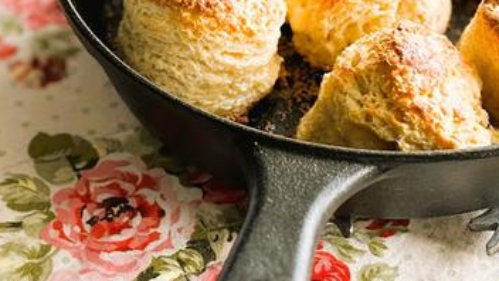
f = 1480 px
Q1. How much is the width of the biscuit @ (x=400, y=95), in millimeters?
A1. 56

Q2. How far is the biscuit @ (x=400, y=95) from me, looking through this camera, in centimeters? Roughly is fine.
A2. 50

